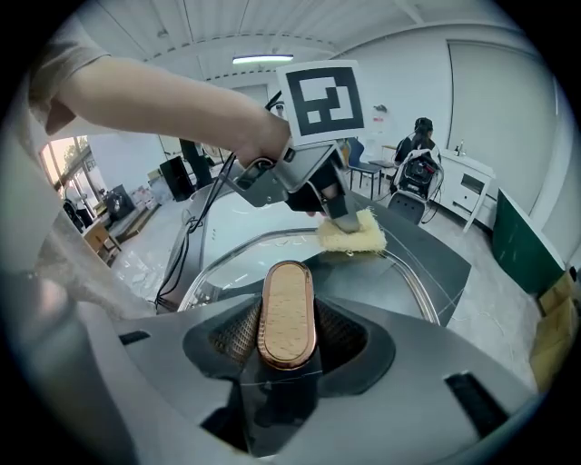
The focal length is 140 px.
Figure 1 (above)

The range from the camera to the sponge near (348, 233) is 6.9 in.
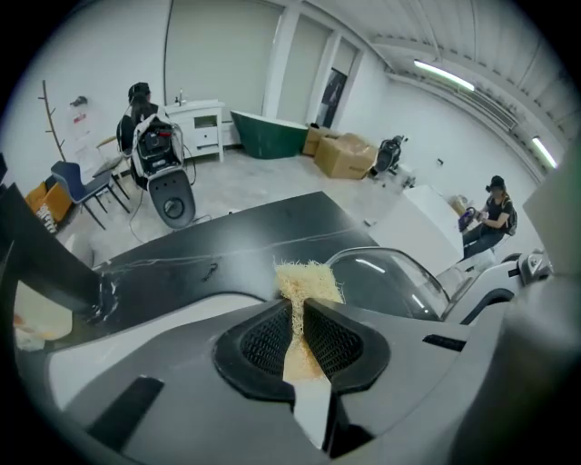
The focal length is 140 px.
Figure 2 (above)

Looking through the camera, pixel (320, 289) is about 4.3 in away.
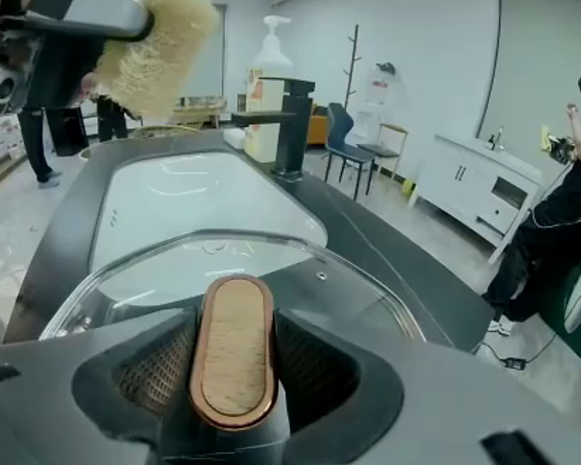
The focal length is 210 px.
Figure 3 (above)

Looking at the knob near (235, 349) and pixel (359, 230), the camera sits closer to the knob near (235, 349).
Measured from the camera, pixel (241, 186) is 15.5 in away.
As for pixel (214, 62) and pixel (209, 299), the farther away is pixel (214, 62).
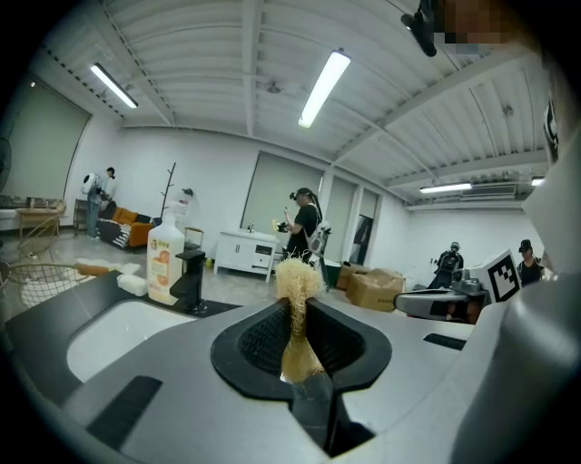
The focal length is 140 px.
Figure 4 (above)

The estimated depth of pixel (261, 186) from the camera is 112.4 in.
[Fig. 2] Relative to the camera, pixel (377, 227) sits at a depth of 50.6 in.
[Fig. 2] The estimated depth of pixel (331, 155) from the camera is 75.8 in.
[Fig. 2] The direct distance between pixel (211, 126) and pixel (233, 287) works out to 81.7 in.
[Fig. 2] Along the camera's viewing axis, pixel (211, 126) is 52.2 in out.
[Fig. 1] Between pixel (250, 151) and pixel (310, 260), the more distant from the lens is pixel (310, 260).
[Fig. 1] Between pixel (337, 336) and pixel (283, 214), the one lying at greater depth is pixel (283, 214).
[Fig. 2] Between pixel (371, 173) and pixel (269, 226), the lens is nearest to pixel (269, 226).
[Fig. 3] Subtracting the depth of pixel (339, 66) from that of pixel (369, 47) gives -17.3 in.
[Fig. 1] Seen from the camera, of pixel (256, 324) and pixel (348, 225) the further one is pixel (348, 225).
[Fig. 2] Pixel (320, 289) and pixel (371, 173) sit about 128.8 in from each other.
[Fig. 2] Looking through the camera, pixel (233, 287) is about 5.2 in away.
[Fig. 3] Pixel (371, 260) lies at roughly 10.6 in from the camera.
